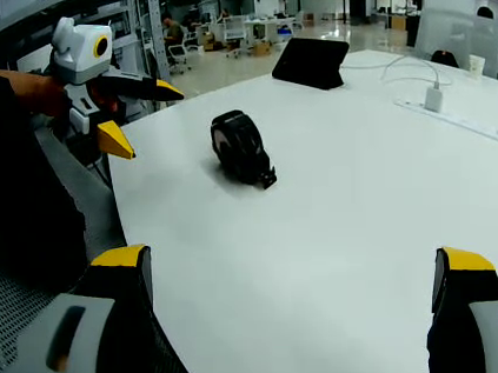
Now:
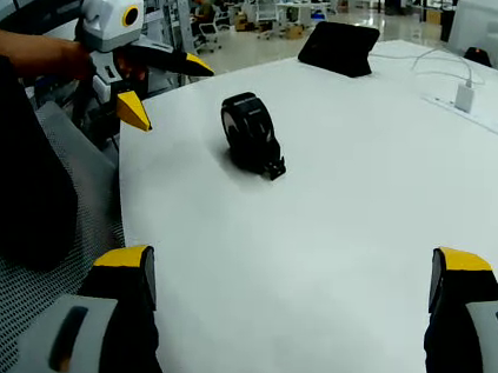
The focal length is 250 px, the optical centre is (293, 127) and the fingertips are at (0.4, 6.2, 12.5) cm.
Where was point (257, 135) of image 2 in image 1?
[248, 149]
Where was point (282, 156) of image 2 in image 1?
[273, 167]
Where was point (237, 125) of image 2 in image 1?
[229, 140]
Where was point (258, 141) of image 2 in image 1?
[249, 154]
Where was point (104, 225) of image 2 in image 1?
[106, 242]
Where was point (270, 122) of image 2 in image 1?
[259, 136]
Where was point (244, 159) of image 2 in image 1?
[236, 172]
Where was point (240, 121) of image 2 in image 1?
[232, 137]
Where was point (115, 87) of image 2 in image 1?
[94, 118]
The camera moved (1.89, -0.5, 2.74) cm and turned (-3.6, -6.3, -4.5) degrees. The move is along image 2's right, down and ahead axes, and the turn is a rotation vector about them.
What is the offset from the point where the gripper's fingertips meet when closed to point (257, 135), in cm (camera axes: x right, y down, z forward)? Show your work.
Match in image 1: (248, 149)
Lens distortion: small
Without the rotation = (248, 149) rotated by (3.6, 6.3, 4.5) degrees = (275, 131)
Parallax in x = 275 - 257 = 18 px
Pixels from centre = 275 - 293 = -18 px
Depth = (focal length * move right - pixels from centre * move ahead) / parallax = (250 * 1.89 - (-18) * 2.74) / 18 = (472.5 - (-49.32)) / 18 = 521.82 / 18 = 29.0 cm
Right of the camera = (x - centre x) * depth / focal length = (257 - 293) * 29.0 / 250 = -4.2 cm
Down from the camera = (y - centre y) * depth / focal length = (135 - 127) * 29.0 / 250 = 0.9 cm
From the fingertips = (right, down, depth) - fingertips = (-4.2, 0.9, 29.0) - (0.4, 6.2, 12.5) = (-4.6, -5.3, 16.5) cm
Between the fingers? no
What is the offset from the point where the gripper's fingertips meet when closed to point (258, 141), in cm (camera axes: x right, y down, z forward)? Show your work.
Match in image 1: (249, 154)
Lens distortion: small
Without the rotation = (249, 154) rotated by (3.6, 6.3, 4.5) degrees = (276, 136)
Parallax in x = 276 - 258 = 18 px
Pixels from centre = 276 - 293 = -17 px
Depth = (focal length * move right - pixels from centre * move ahead) / parallax = (250 * 1.89 - (-17) * 2.74) / 18 = (472.5 - (-46.58)) / 18 = 519.08 / 18 = 28.8 cm
Right of the camera = (x - centre x) * depth / focal length = (258 - 293) * 28.8 / 250 = -4.0 cm
Down from the camera = (y - centre y) * depth / focal length = (141 - 127) * 28.8 / 250 = 1.6 cm
From the fingertips = (right, down, depth) - fingertips = (-4.0, 1.6, 28.8) - (0.4, 6.2, 12.5) = (-4.4, -4.6, 16.3) cm
Between the fingers? no
